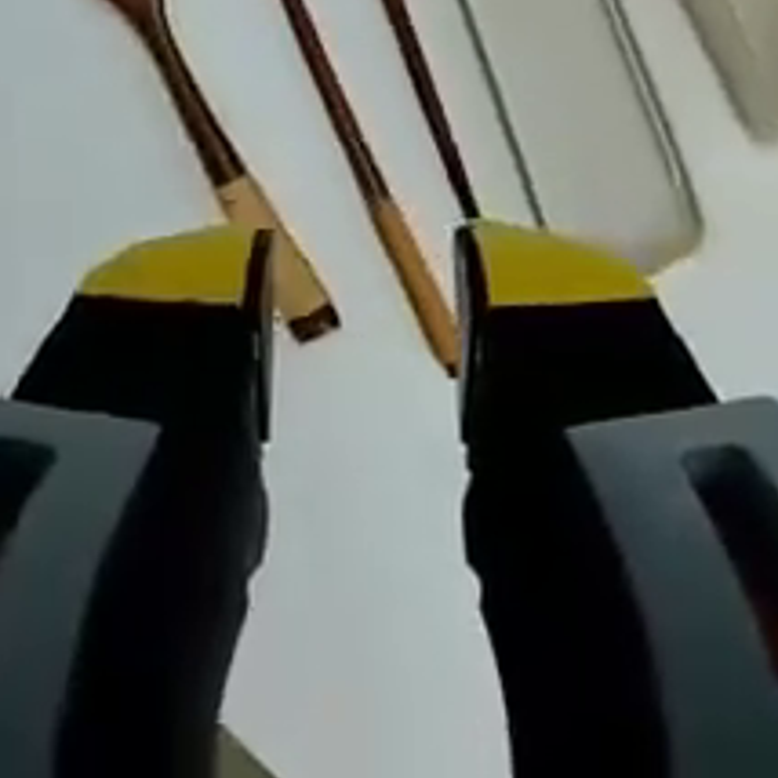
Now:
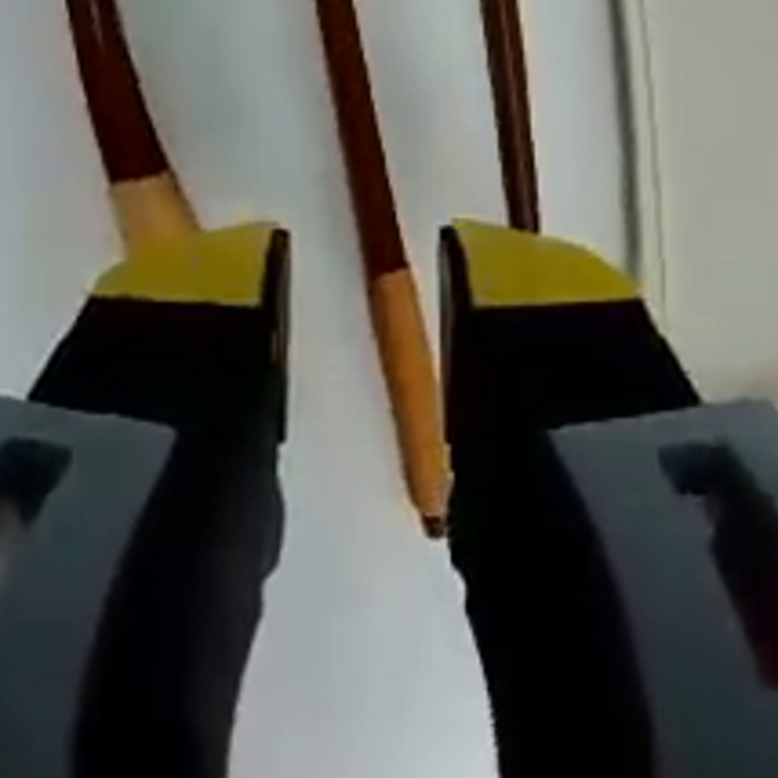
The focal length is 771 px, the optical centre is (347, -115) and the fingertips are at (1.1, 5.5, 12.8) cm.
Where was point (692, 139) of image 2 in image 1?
[541, 109]
